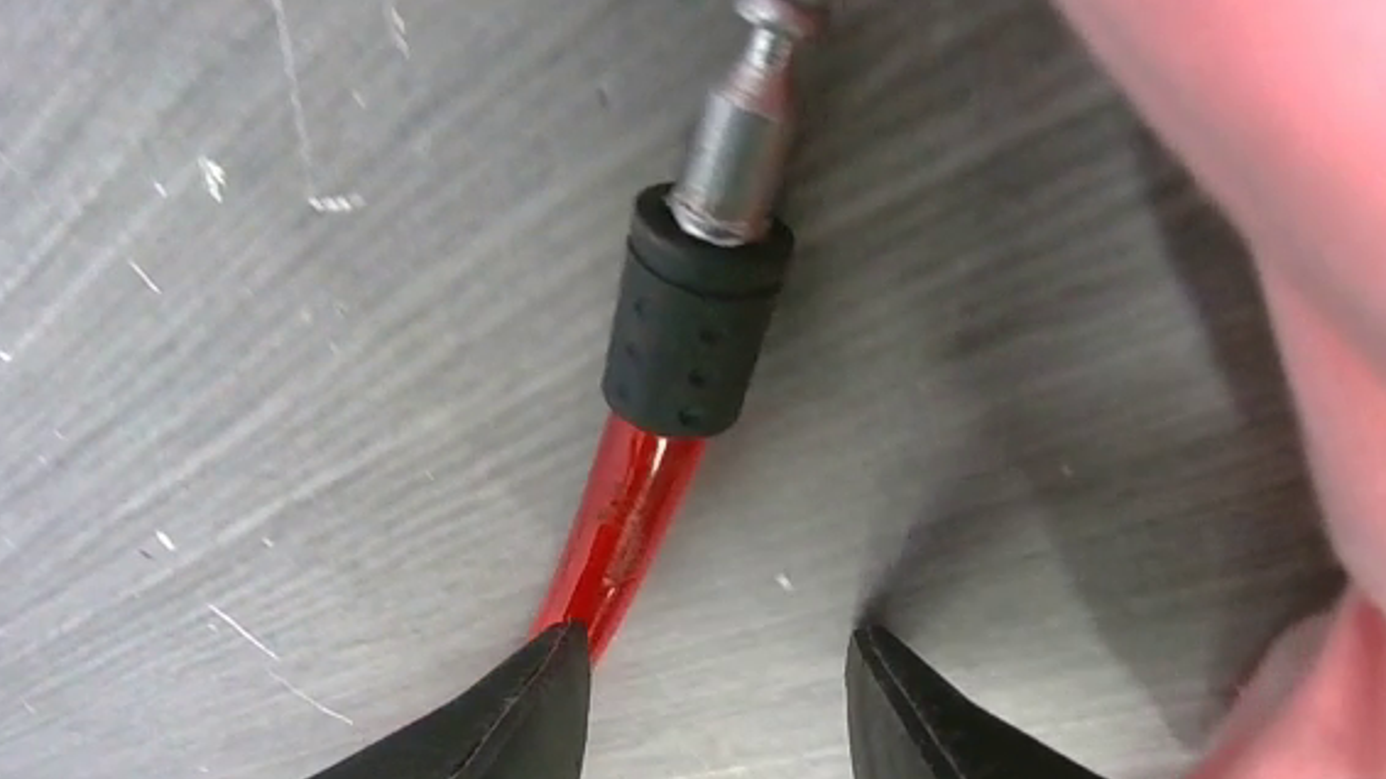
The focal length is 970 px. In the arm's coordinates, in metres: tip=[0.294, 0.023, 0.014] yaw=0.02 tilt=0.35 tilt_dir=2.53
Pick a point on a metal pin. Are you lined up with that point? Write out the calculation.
Metal pin: at (726, 194)
Going straight down, the gripper lands at: (729, 618)
Offset right in the picture ≈ 0.003 m
Offset up in the picture ≈ 0.071 m
Picture right, in the arm's axes = (cos(yaw), sin(yaw)) = (cos(0.02), sin(0.02)) = (1.000, 0.020)
Picture up, in the arm's axes = (-sin(yaw), cos(yaw)) = (-0.020, 1.000)
Move = offset right × picture right + offset up × picture up = 0.003 × (1.000, 0.020) + 0.071 × (-0.020, 1.000) = (0.002, 0.071) m
New position = tip + move = (0.294, 0.023) + (0.002, 0.071) = (0.296, 0.094) m
Length of the move = √(0.002² + 0.071²) = 0.071 m
Lined up (within 0.02 m)? 0.071 ≥ 0.02, so no
